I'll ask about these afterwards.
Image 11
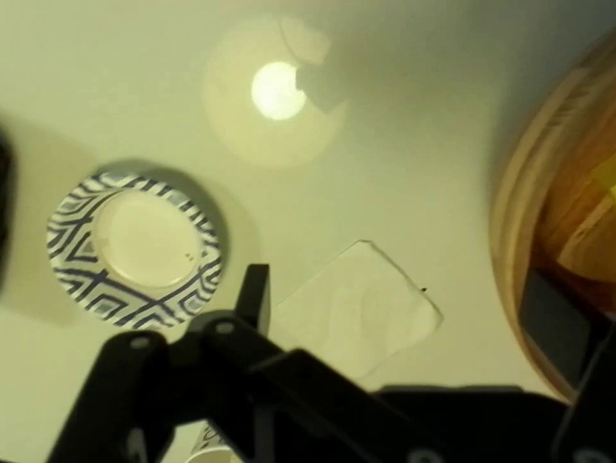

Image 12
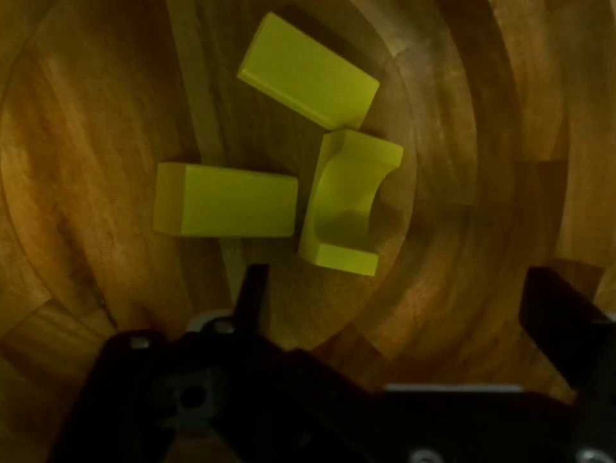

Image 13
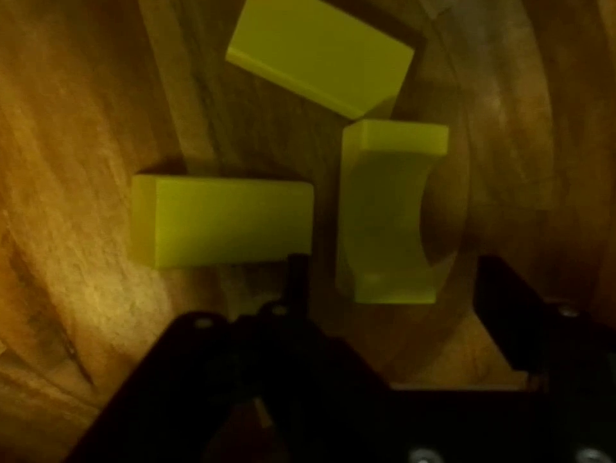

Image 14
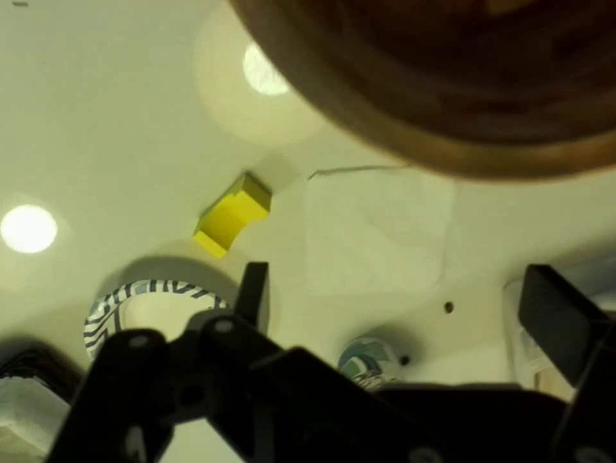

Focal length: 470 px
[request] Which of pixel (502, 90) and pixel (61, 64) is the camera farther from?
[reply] Pixel (61, 64)
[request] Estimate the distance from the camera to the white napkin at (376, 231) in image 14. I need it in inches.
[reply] Approx. 16 inches
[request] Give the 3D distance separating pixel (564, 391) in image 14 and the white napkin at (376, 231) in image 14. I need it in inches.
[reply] Approx. 8 inches
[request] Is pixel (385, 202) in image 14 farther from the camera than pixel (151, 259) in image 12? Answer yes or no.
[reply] Yes
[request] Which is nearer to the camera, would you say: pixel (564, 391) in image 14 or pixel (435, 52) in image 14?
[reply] Pixel (435, 52) in image 14
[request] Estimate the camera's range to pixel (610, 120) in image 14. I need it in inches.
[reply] Approx. 9 inches
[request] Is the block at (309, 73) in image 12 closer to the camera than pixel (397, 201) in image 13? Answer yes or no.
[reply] No
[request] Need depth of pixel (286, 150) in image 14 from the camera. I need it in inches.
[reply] Approx. 14 inches
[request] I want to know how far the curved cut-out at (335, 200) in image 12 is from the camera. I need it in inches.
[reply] Approx. 9 inches
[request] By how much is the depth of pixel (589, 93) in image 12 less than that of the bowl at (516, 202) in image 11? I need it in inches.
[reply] 4 inches
